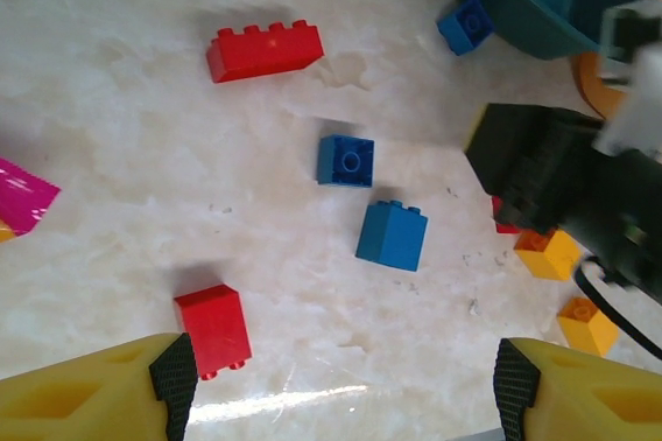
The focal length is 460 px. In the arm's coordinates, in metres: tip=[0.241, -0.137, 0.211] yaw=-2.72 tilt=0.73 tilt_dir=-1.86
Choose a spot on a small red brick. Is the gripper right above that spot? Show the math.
Small red brick: at (213, 328)
Going straight down, the gripper lands at: (173, 269)
Gap right in the picture ~ 0.016 m
Gap up in the picture ~ -0.029 m
Picture right, in the arm's axes = (cos(yaw), sin(yaw)) = (cos(-2.72), sin(-2.72)) = (-0.912, -0.409)
Picture up, in the arm's axes = (-sin(yaw), cos(yaw)) = (0.409, -0.912)
Move = gap right * picture right + gap up * picture up = 0.016 * (-0.912, -0.409) + (-0.029) * (0.409, -0.912) = (-0.026, 0.020) m
Goal = tip + move = (0.241, -0.137) + (-0.026, 0.020) = (0.215, -0.117) m
Distance to move = sqrt((-0.026)**2 + 0.020**2) = 0.033 m
Lined up (within 0.02 m)? 0.033 >= 0.02, so no
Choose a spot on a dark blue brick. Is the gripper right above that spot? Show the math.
Dark blue brick: at (346, 160)
Going straight down, the gripper lands at: (173, 269)
Gap right in the picture ~ 0.105 m
Gap up in the picture ~ 0.069 m
Picture right, in the arm's axes = (cos(yaw), sin(yaw)) = (cos(-2.72), sin(-2.72)) = (-0.912, -0.409)
Picture up, in the arm's axes = (-sin(yaw), cos(yaw)) = (0.409, -0.912)
Move = gap right * picture right + gap up * picture up = 0.105 * (-0.912, -0.409) + 0.069 * (0.409, -0.912) = (-0.068, -0.106) m
Goal = tip + move = (0.241, -0.137) + (-0.068, -0.106) = (0.173, -0.243) m
Distance to move = sqrt((-0.068)**2 + (-0.106)**2) = 0.126 m
Lined up (within 0.02 m)? 0.126 >= 0.02, so no
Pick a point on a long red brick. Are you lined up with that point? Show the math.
Long red brick: at (265, 50)
Going straight down, the gripper lands at: (173, 269)
Gap right in the picture ~ 0.040 m
Gap up in the picture ~ 0.127 m
Picture right, in the arm's axes = (cos(yaw), sin(yaw)) = (cos(-2.72), sin(-2.72)) = (-0.912, -0.409)
Picture up, in the arm's axes = (-sin(yaw), cos(yaw)) = (0.409, -0.912)
Move = gap right * picture right + gap up * picture up = 0.040 * (-0.912, -0.409) + 0.127 * (0.409, -0.912) = (0.015, -0.132) m
Goal = tip + move = (0.241, -0.137) + (0.015, -0.132) = (0.256, -0.269) m
Distance to move = sqrt(0.015**2 + (-0.132)**2) = 0.133 m
Lined up (within 0.02 m)? 0.133 >= 0.02, so no
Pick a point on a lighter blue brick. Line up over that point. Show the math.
Lighter blue brick: at (392, 235)
Going straight down, the gripper lands at: (173, 269)
Gap right in the picture ~ 0.131 m
Gap up in the picture ~ 0.020 m
Picture right, in the arm's axes = (cos(yaw), sin(yaw)) = (cos(-2.72), sin(-2.72)) = (-0.912, -0.409)
Picture up, in the arm's axes = (-sin(yaw), cos(yaw)) = (0.409, -0.912)
Move = gap right * picture right + gap up * picture up = 0.131 * (-0.912, -0.409) + 0.020 * (0.409, -0.912) = (-0.111, -0.072) m
Goal = tip + move = (0.241, -0.137) + (-0.111, -0.072) = (0.130, -0.209) m
Distance to move = sqrt((-0.111)**2 + (-0.072)**2) = 0.132 m
Lined up before moving (within 0.02 m)? 0.132 >= 0.02, so no
